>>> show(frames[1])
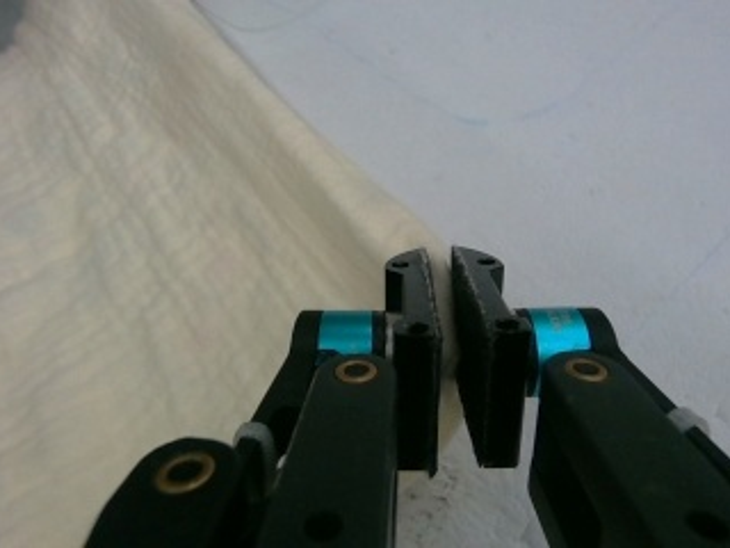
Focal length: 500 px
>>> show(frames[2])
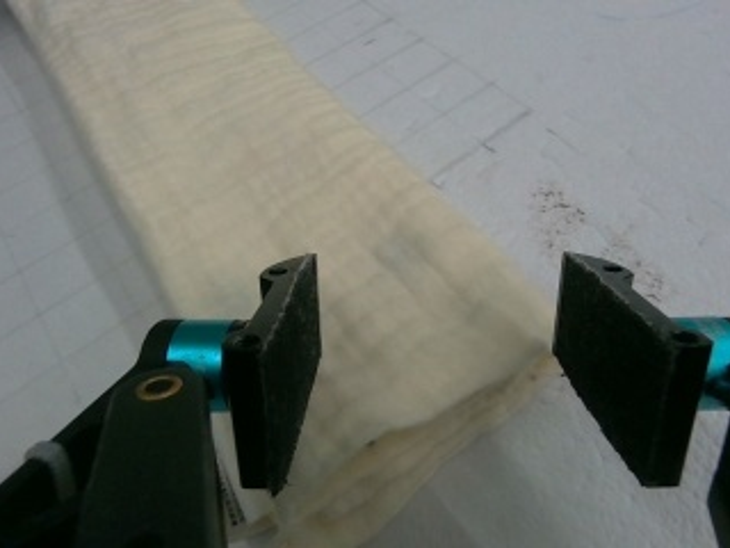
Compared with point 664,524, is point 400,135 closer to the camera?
no
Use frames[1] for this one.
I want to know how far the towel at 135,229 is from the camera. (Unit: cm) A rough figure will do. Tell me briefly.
Roughly 19 cm.
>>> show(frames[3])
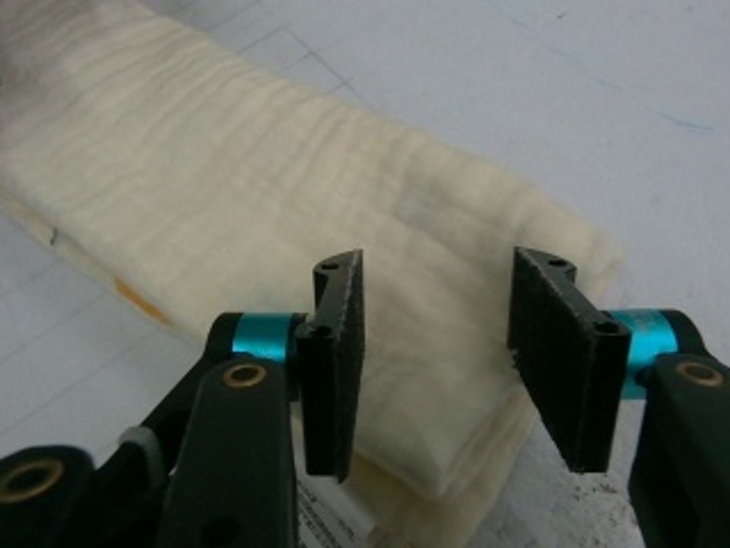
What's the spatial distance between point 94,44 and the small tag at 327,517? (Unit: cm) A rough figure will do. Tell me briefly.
Roughly 17 cm in a straight line.
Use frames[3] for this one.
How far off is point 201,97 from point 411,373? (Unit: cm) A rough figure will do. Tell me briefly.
roughly 12 cm
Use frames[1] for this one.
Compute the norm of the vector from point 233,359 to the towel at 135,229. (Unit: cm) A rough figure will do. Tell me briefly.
About 7 cm.
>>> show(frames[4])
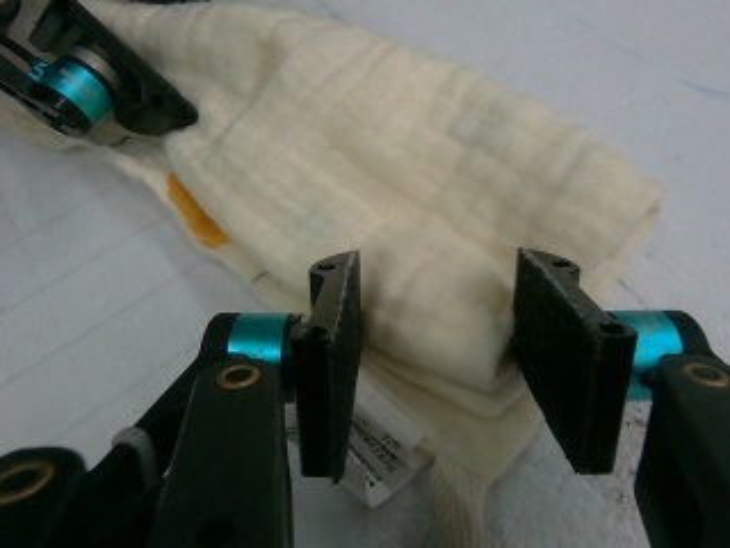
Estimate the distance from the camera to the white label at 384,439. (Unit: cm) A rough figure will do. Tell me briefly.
Looks like 9 cm.
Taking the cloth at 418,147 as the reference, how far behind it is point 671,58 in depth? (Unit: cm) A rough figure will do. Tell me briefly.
Roughly 3 cm farther from the camera.
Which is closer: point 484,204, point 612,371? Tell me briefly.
point 612,371
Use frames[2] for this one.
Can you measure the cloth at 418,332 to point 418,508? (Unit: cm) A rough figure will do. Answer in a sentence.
That's roughly 4 cm.
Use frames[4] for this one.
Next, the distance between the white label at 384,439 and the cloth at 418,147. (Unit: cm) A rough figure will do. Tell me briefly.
6 cm or so.
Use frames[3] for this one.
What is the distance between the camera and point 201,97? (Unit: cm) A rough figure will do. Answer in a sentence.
The camera is 16 cm from point 201,97.
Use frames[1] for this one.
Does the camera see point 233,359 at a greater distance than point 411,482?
yes
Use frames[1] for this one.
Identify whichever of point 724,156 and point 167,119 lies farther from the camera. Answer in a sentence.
The farther one is point 167,119.
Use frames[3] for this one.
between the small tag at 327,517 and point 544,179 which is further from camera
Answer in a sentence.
Point 544,179 is deeper.
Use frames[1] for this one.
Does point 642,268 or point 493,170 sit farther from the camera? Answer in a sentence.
Point 493,170 is the more distant one.
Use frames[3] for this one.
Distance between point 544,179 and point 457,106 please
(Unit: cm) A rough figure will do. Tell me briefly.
Just about 4 cm.
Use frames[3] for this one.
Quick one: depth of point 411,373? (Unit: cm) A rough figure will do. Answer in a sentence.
Point 411,373 sits about 10 cm away.
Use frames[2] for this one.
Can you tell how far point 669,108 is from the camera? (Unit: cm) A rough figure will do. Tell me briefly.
Roughly 17 cm from the viewpoint.
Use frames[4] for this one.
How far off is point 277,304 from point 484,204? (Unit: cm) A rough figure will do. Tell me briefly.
Estimated: 5 cm.
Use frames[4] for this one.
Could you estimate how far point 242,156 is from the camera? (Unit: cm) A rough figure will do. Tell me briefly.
12 cm from the camera.
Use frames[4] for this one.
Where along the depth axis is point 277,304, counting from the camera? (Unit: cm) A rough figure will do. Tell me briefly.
Somewhere near 11 cm.
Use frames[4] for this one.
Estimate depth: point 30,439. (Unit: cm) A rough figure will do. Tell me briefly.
Around 11 cm.
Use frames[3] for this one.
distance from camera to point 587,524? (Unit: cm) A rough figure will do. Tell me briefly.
Somewhere near 10 cm.
